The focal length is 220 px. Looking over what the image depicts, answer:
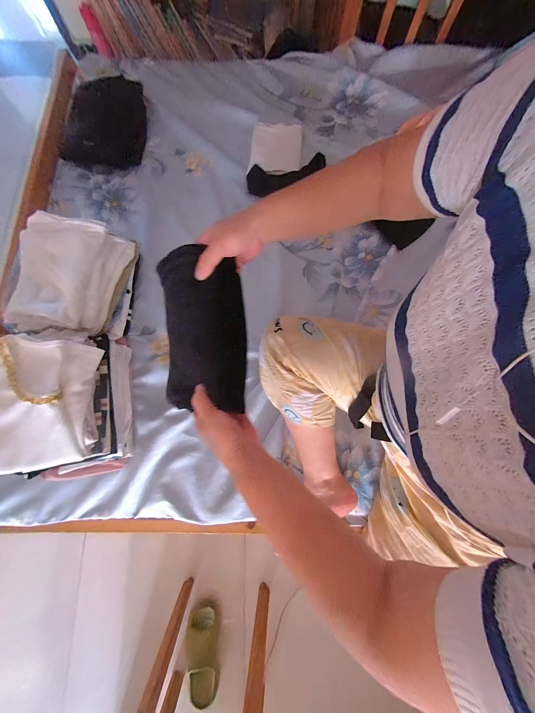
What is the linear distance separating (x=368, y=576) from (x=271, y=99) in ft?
3.930

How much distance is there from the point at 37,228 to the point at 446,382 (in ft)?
2.583

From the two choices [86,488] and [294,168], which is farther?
[294,168]

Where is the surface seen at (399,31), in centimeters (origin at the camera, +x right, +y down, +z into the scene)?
(51.8, -127.8, 88.2)

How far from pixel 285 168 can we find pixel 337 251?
32.5 centimetres

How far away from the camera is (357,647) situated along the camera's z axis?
0.643 feet

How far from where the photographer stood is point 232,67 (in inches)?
29.14

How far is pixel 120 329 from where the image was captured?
578 mm

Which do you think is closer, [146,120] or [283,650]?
[146,120]

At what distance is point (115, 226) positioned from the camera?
67.2 centimetres

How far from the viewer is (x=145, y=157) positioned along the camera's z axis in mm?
709

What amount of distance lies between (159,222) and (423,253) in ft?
2.573

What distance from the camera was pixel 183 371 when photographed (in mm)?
340

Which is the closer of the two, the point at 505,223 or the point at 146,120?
the point at 505,223

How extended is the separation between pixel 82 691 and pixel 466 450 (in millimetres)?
1632

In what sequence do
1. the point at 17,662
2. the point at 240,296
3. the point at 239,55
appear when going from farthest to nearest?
the point at 239,55, the point at 17,662, the point at 240,296

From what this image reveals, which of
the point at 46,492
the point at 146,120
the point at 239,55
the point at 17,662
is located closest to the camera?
the point at 46,492

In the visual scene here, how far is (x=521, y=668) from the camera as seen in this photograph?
127 mm

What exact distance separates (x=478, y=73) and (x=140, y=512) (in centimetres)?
170.0

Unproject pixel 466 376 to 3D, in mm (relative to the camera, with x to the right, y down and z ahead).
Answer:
(185, 19, 209)

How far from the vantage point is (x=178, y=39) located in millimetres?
1043

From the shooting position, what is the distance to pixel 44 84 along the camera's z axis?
4.566ft

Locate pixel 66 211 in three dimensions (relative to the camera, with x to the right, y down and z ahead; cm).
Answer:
(-60.7, -43.8, 68.0)
